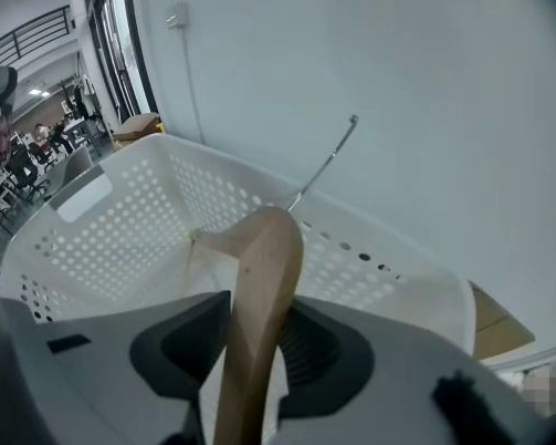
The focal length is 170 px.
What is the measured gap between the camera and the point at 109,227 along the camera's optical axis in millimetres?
168

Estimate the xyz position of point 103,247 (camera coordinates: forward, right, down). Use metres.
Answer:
(0.166, -0.251, 0.042)

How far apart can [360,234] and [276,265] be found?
0.063 m

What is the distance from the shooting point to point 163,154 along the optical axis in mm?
189

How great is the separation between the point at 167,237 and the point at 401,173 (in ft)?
1.614

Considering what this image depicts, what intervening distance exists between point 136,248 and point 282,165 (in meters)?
0.439

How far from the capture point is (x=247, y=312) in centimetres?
9.1

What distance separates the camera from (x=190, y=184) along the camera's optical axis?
8.03 inches

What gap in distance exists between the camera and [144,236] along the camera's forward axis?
0.223 meters

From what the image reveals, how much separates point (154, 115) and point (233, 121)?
2.213 ft

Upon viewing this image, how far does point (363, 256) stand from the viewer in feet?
0.399

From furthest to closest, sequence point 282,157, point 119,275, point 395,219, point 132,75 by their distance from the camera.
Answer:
point 132,75 → point 282,157 → point 395,219 → point 119,275

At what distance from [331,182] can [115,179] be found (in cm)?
46.1

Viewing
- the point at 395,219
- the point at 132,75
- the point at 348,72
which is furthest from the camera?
the point at 132,75

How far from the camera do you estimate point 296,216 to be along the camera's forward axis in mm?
135

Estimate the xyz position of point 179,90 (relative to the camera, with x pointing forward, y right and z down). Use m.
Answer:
(0.504, -0.399, -0.557)

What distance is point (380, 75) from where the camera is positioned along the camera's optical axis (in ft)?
0.714

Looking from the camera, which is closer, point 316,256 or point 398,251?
point 398,251

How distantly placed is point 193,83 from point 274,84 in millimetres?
364

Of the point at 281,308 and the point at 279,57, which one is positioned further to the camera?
the point at 279,57

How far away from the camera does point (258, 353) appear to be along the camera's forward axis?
8.1cm

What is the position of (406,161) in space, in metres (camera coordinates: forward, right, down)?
(0.295, 0.269, -0.121)

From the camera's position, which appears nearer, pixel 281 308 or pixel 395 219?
pixel 281 308
